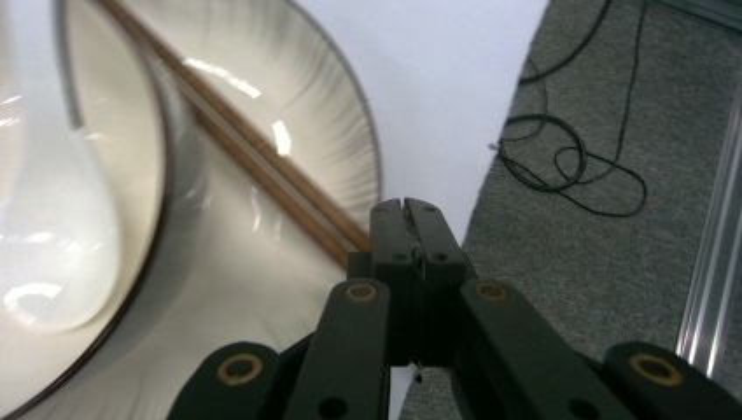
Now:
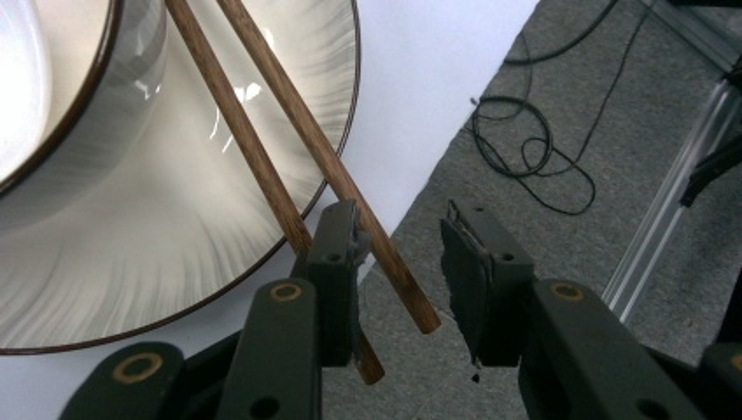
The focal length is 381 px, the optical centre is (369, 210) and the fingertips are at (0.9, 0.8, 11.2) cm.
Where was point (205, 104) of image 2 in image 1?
[248, 204]
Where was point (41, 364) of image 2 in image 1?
out of view
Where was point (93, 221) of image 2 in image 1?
[169, 336]
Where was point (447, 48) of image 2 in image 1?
[454, 104]
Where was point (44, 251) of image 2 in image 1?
[127, 383]
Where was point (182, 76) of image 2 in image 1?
[223, 179]
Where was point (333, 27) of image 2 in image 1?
[345, 118]
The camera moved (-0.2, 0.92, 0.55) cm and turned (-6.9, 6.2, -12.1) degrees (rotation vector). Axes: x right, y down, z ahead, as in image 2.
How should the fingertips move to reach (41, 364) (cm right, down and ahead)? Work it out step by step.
In image 1: out of view, so can't triangulate
Depth ~ 13.3 cm
Right of the camera ~ -11.6 cm
Down from the camera ~ 5.4 cm
Offset = (right, down, depth) - fingertips = (-11.6, 5.4, 13.3) - (0.9, 0.8, 11.2) = (-12.5, 4.6, 2.1) cm
Between the fingers? no
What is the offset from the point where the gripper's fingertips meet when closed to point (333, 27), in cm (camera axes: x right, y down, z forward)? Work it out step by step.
In image 1: (345, 118)
Lens distortion: small
Without the rotation = (345, 118) rotated by (6.9, -6.2, 12.1) degrees = (328, 59)
Parallax in y = 59 - 27 = 32 px
Pixels from centre = 59 - 210 = -151 px
Depth = (focal length * move down - pixels from centre * move ahead) / parallax = (381 * 0.92 - (-151) * 0.55) / 32 = (350.52 - (-83.05)) / 32 = 433.57 / 32 = 13.5 cm
Right of the camera = (x - centre x) * depth / focal length = (333 - 369) * 13.5 / 381 = -1.3 cm
Down from the camera = (y - centre y) * depth / focal length = (27 - 210) * 13.5 / 381 = -6.5 cm
Offset = (right, down, depth) - fingertips = (-1.3, -6.5, 13.5) - (0.9, 0.8, 11.2) = (-2.2, -7.3, 2.3) cm
Between the fingers? no
